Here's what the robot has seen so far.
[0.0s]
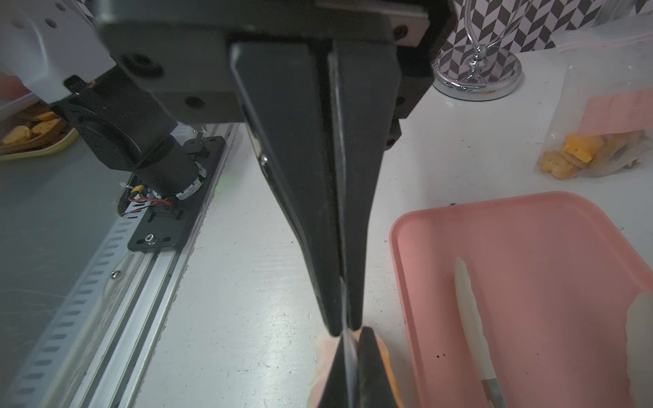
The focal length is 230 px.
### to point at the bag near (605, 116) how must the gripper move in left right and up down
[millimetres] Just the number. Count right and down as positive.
327, -61

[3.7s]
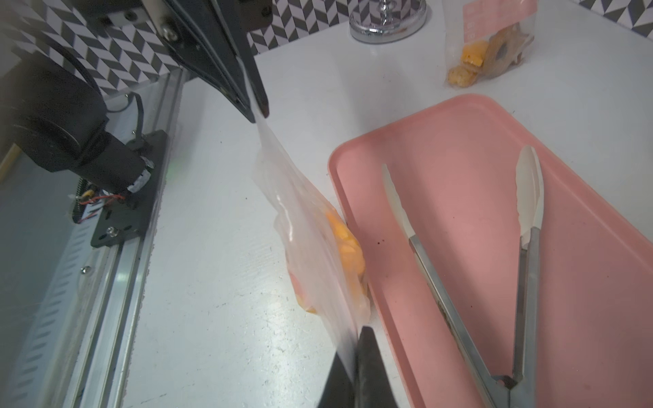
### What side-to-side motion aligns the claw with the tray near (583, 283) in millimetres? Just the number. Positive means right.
194

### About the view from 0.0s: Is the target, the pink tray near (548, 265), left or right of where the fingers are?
right

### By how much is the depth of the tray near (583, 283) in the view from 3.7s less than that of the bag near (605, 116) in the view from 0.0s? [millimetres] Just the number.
99

